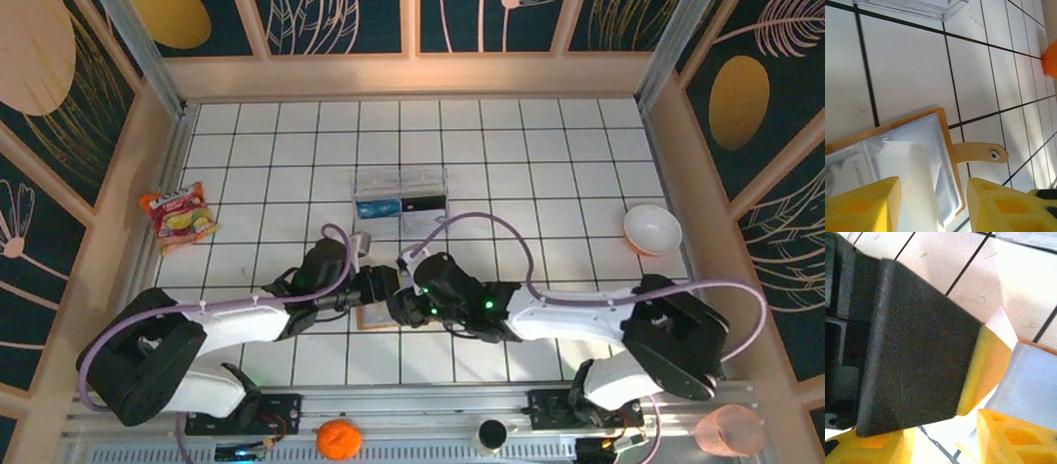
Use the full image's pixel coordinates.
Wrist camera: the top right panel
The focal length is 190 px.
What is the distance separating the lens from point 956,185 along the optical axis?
0.600 feet

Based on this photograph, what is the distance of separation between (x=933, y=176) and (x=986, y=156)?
59 millimetres

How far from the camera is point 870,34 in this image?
0.455 feet

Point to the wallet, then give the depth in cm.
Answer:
(936, 130), 16.8 cm

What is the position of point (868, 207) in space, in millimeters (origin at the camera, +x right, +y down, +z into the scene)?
(-28, 35, 71)

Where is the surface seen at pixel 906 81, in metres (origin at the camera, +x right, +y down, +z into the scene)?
(-0.029, -0.029, 0.160)

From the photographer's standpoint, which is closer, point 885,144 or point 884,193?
point 884,193

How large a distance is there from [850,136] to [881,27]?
0.088m

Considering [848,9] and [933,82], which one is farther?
[933,82]

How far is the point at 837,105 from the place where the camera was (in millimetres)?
116

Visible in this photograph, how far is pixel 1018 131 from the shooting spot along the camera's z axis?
1.089ft

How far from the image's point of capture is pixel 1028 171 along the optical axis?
13.75 inches

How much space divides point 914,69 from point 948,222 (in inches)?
5.58

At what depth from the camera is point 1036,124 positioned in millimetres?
415

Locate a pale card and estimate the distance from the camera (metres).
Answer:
(905, 176), 0.139 metres

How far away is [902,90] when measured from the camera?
15.5cm

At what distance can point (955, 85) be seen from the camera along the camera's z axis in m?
0.211

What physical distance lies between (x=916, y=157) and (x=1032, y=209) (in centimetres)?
9.9

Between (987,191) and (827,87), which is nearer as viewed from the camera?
(987,191)
